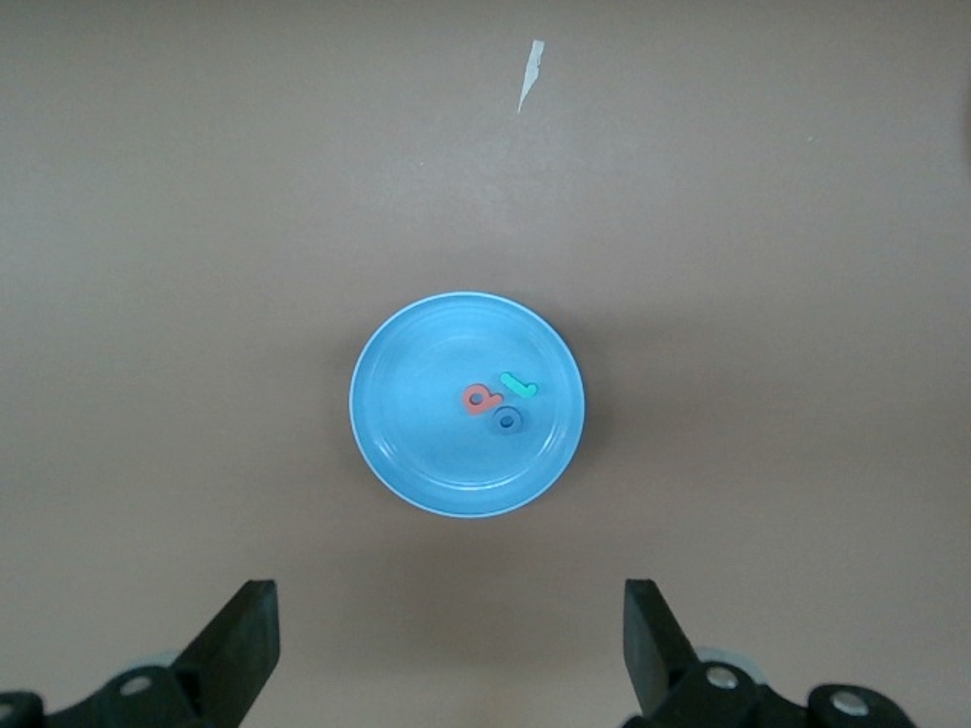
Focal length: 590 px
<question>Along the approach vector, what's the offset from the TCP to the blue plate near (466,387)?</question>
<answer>About 349 millimetres.</answer>
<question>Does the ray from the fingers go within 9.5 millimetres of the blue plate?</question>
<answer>No</answer>
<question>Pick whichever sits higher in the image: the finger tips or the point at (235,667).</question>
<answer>The finger tips.</answer>
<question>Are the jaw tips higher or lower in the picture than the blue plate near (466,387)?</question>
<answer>Lower.</answer>
